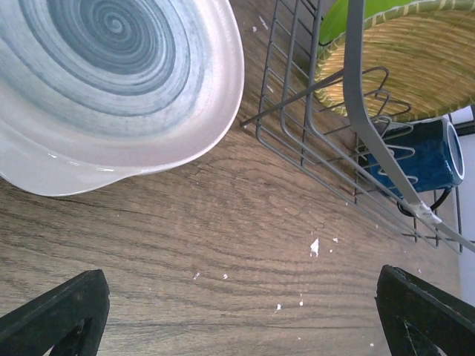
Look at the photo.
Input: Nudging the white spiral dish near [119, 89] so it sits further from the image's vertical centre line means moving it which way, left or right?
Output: left
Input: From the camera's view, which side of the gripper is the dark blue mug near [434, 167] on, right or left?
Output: right
